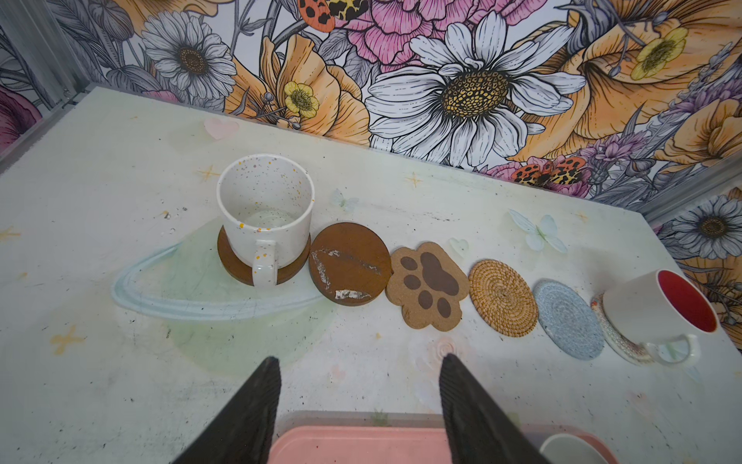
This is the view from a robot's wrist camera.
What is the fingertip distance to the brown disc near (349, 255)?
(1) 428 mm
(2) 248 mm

2

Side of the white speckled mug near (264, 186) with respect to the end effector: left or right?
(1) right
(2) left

2

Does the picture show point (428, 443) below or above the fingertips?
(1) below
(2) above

1

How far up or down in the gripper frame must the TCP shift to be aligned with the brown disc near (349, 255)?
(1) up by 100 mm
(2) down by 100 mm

2

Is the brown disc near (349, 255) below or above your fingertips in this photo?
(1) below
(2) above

2

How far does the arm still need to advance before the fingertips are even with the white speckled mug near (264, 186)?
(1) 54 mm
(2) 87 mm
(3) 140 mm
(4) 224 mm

4

